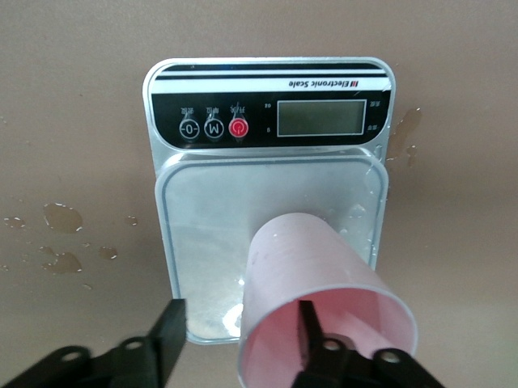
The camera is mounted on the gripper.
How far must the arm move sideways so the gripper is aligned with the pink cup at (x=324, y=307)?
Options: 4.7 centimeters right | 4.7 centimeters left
4.7 centimeters right
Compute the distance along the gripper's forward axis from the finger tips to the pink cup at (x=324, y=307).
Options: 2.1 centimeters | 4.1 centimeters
2.1 centimeters
